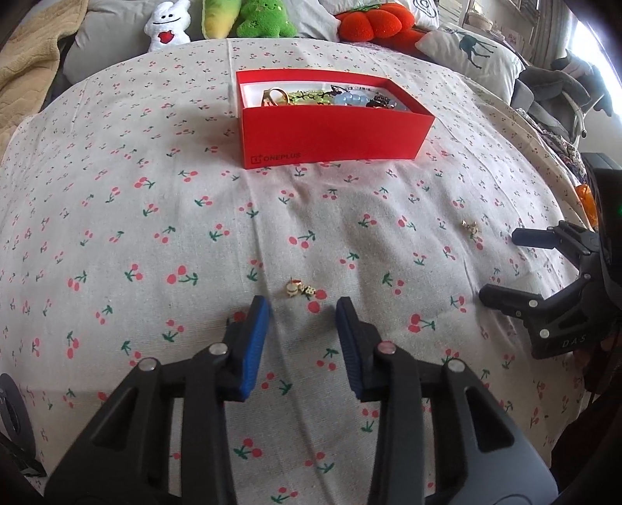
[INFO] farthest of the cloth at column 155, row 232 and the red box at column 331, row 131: The red box.
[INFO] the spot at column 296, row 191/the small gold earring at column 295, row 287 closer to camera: The small gold earring at column 295, row 287.
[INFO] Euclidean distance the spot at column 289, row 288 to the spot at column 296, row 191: 3.0 inches.
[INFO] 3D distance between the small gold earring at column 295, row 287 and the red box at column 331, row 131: 4.9 inches.
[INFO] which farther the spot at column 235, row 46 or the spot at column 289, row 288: The spot at column 235, row 46.
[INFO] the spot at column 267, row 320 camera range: 4.2 inches.
